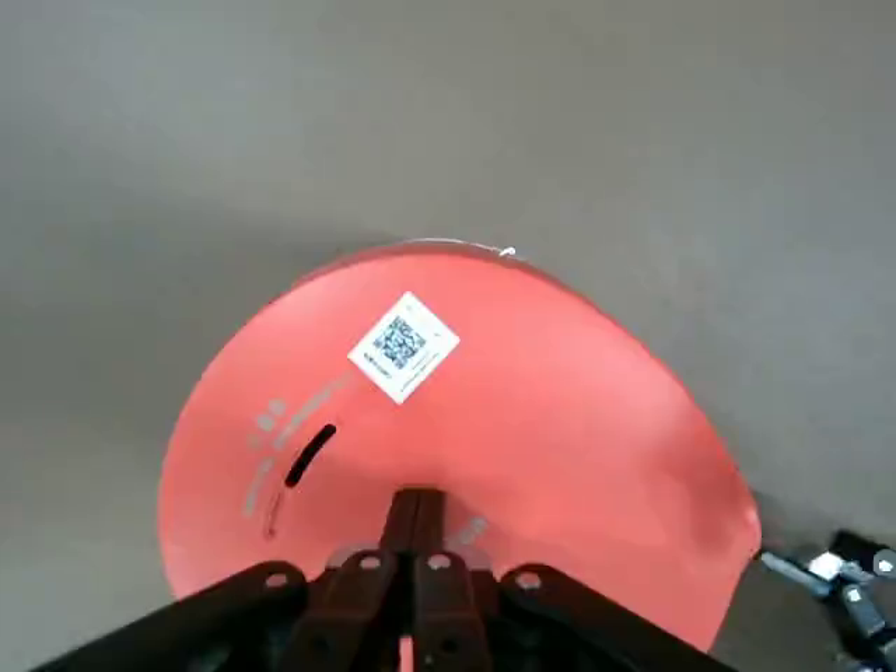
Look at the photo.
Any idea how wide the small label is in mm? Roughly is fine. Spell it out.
twenty-six millimetres
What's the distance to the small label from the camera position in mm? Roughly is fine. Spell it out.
one hundred fifty-two millimetres
